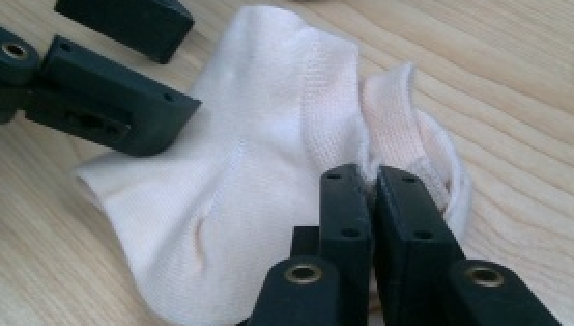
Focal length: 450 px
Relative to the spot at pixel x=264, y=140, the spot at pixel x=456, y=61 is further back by 5 centimetres.
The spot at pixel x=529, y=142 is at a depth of 15 centimetres.
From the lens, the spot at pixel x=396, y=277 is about 7 centimetres away.
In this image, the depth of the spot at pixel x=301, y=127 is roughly 12 centimetres.
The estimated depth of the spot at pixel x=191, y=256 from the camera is 10 centimetres.
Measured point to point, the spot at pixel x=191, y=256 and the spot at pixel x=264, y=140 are 3 centimetres apart.
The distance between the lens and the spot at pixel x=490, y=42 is 18 centimetres.
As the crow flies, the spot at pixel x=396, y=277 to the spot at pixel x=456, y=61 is 12 centimetres.
